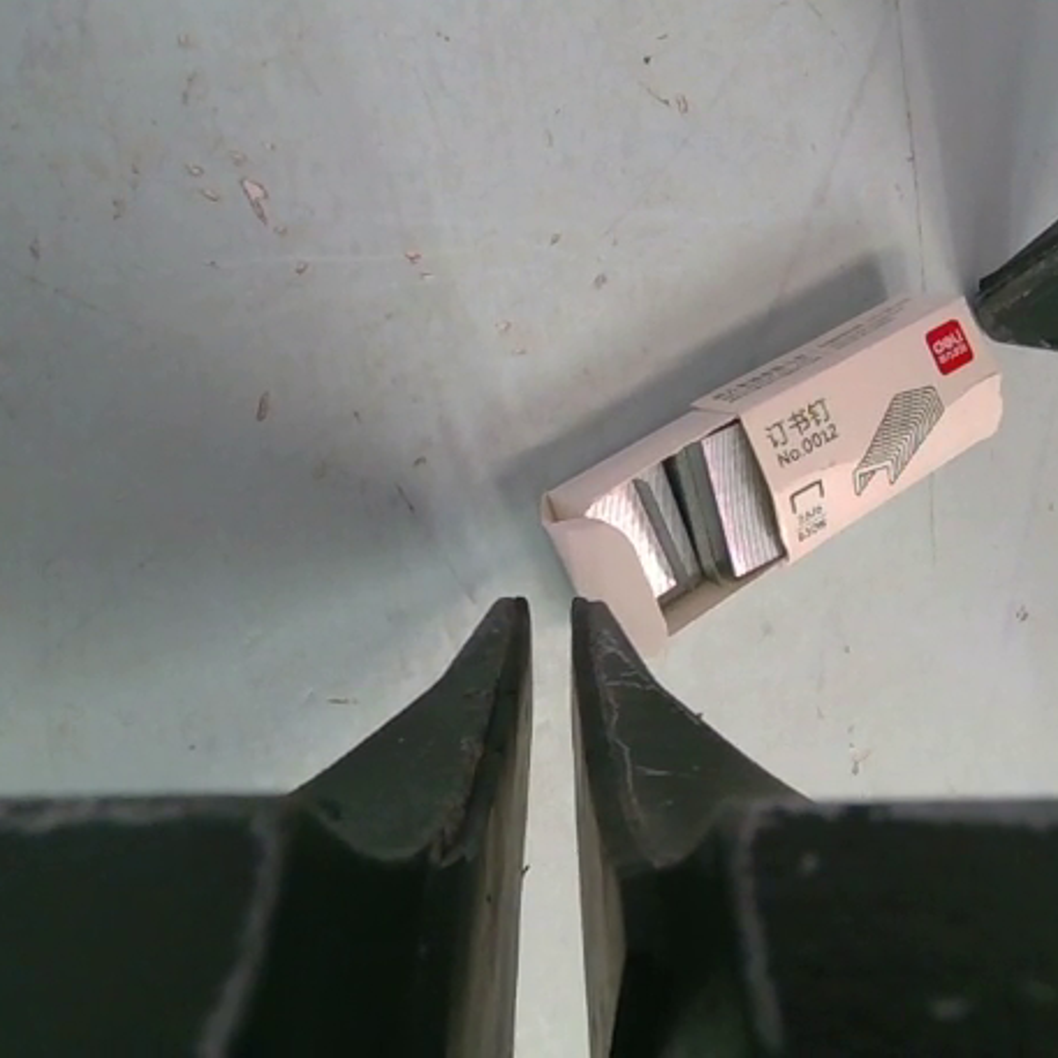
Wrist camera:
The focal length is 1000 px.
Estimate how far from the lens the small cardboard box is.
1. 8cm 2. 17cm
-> 2
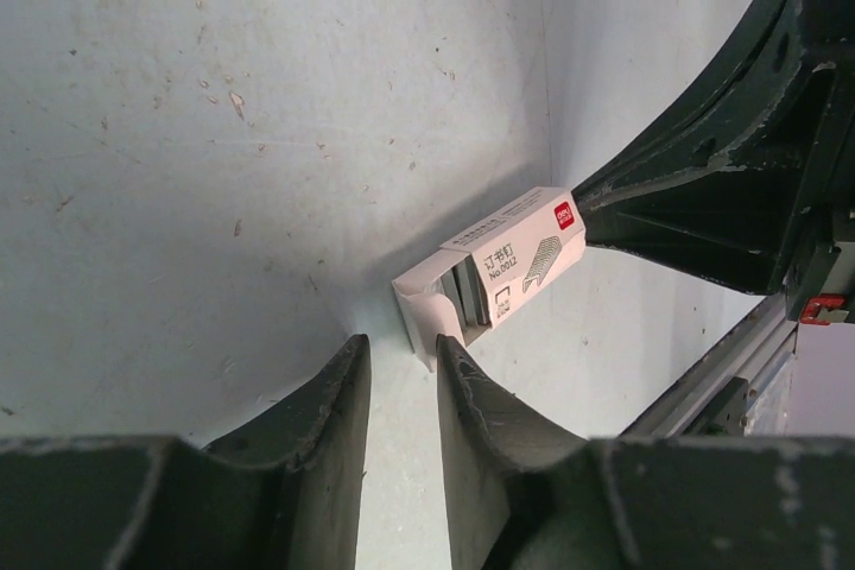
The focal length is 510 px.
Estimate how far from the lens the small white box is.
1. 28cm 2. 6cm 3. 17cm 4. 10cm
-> 3
